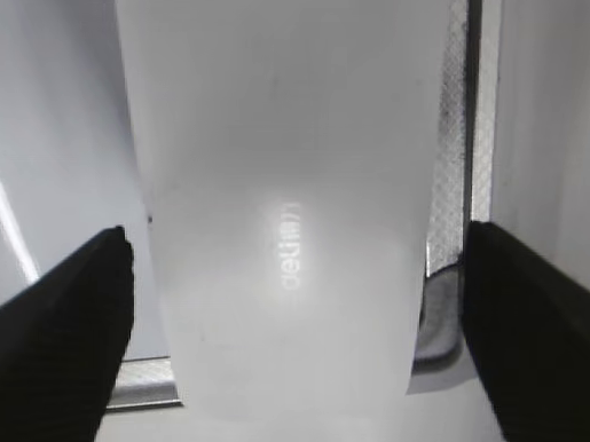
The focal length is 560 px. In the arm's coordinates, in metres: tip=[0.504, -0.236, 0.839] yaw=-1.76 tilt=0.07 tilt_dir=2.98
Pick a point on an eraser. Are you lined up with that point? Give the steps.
Eraser: at (289, 168)
Spot straight below the gripper: (295, 252)
Gap right in the picture ≈ -0.001 m
Gap up in the picture ≈ 0.021 m
Picture right, in the arm's axes = (cos(yaw), sin(yaw)) = (cos(-1.76), sin(-1.76)) = (-0.188, -0.982)
Picture up, in the arm's axes = (-sin(yaw), cos(yaw)) = (0.982, -0.188)
Move = gap right × picture right + gap up × picture up = -0.001 × (-0.188, -0.982) + 0.021 × (0.982, -0.188) = (0.021, -0.003) m
Goal = tip + move = (0.504, -0.236) + (0.021, -0.003) = (0.525, -0.239) m
Length of the move = √(0.021² + (-0.003)²) = 0.021 m
Lined up (within 0.02 m)? 0.021 ≥ 0.02, so no
